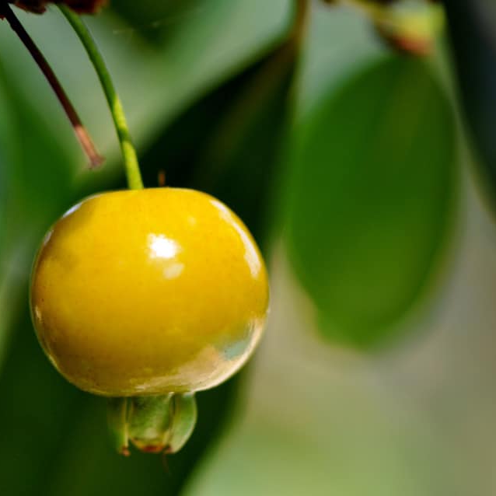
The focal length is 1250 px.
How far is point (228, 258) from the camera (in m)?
0.101
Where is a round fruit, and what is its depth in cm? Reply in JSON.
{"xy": [148, 293], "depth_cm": 9.8}
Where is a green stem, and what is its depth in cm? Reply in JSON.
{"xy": [111, 98], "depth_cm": 10.5}
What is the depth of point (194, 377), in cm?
10.2
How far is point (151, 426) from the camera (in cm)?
10.6
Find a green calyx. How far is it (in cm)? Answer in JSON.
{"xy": [152, 422], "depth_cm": 10.6}
